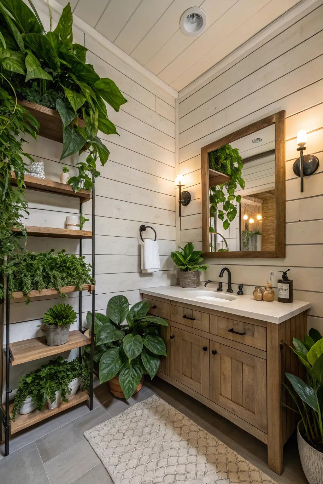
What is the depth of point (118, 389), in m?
1.808
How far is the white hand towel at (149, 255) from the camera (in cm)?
219.5
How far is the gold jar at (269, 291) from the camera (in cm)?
165.0
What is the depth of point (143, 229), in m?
2.293
